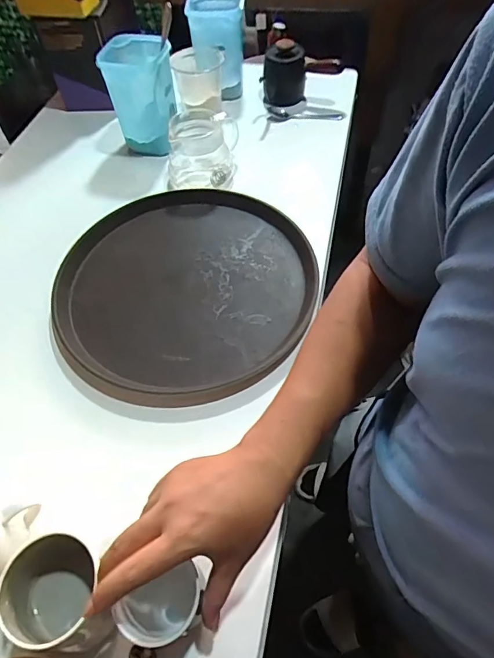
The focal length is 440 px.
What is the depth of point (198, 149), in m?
0.640
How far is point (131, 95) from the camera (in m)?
0.673
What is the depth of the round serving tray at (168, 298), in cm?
58.5
